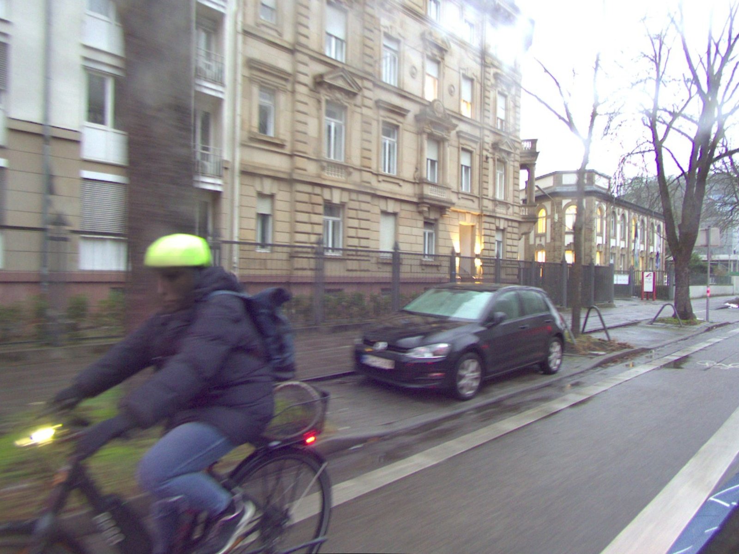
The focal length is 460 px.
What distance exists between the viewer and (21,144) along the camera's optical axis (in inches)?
440

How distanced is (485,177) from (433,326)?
21.0 m

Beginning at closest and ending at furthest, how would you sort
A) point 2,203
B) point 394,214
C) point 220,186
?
1. point 2,203
2. point 220,186
3. point 394,214

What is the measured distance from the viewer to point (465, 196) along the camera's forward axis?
2436 centimetres

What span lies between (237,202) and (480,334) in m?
11.5

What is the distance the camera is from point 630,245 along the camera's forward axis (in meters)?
42.2

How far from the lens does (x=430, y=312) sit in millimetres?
6875

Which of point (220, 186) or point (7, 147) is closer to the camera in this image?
point (7, 147)

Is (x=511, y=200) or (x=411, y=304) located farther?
(x=511, y=200)

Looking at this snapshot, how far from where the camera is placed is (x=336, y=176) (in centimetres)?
1812

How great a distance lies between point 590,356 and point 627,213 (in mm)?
38626

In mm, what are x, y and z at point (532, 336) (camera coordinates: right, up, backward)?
(2494, -873, -7105)

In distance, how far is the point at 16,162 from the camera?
1114 centimetres

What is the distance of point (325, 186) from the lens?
17.7 metres

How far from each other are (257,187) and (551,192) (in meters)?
27.0

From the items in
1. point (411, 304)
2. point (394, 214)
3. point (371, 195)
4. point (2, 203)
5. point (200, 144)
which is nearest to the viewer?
point (200, 144)

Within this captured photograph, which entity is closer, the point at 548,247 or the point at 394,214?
the point at 394,214

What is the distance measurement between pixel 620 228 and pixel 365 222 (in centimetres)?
3042

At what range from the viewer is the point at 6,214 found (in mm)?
11038

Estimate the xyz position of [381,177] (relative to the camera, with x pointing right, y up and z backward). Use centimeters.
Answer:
(53, 418, -1997)

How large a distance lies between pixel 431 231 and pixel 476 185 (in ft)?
13.5

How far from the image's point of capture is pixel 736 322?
57.4 ft

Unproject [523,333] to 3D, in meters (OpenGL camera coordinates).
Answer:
(2.24, -0.79, -6.78)
